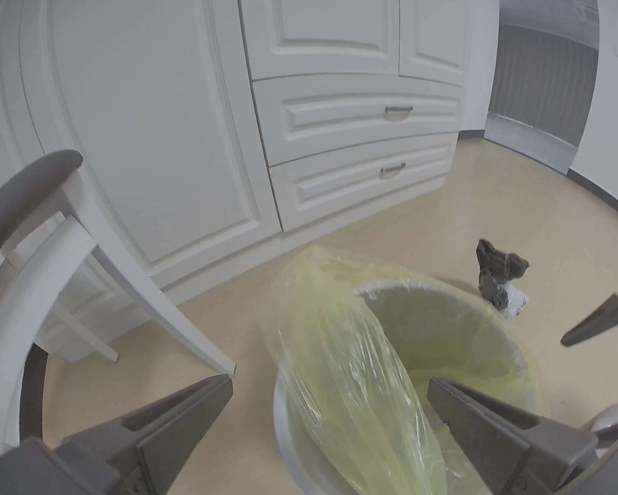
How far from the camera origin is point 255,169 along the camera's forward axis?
0.459m

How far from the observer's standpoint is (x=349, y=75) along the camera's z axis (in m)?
0.426

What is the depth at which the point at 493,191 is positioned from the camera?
839mm

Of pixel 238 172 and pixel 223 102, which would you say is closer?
pixel 223 102

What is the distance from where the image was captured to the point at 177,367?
15.95 inches

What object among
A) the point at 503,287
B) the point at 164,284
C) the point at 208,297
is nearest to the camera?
the point at 503,287

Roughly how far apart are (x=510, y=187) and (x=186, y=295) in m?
1.554

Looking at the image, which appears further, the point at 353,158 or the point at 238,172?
the point at 353,158

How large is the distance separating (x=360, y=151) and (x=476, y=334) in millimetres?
528

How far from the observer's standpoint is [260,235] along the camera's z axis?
55.7 cm

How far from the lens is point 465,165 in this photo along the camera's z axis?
110.6cm

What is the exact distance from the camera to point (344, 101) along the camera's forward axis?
1.509 feet

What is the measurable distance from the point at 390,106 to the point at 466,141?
1682 mm

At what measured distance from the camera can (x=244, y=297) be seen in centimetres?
53.7

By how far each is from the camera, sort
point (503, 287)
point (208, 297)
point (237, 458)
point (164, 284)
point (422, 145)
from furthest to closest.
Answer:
point (422, 145), point (208, 297), point (164, 284), point (503, 287), point (237, 458)

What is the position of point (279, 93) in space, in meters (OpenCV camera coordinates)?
(-0.064, -0.312, 0.392)

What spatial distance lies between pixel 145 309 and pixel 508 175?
1733 millimetres

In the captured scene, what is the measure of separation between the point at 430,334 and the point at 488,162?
1626 millimetres

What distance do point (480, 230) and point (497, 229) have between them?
3.32 inches

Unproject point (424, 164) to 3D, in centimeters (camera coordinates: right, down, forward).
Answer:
(42.1, -31.9, 71.8)

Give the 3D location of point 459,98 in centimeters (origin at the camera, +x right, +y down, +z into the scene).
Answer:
(54.6, -58.2, 61.5)

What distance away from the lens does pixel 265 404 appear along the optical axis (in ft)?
1.094

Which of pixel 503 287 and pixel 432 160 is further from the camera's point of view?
pixel 432 160
